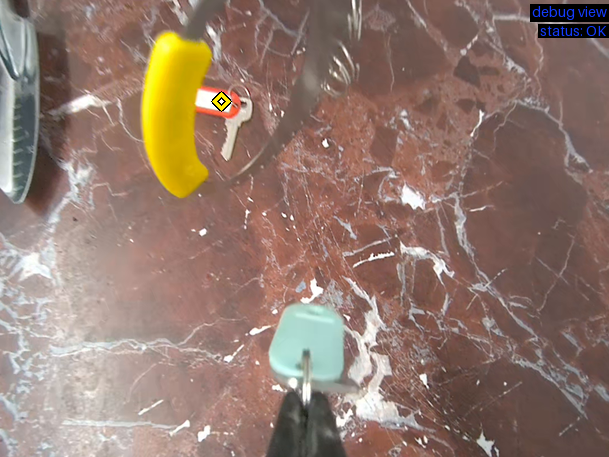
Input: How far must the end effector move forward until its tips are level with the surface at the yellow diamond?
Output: 24.4 cm
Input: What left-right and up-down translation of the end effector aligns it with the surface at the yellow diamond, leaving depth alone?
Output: 6.0 cm to the left, 0.9 cm up
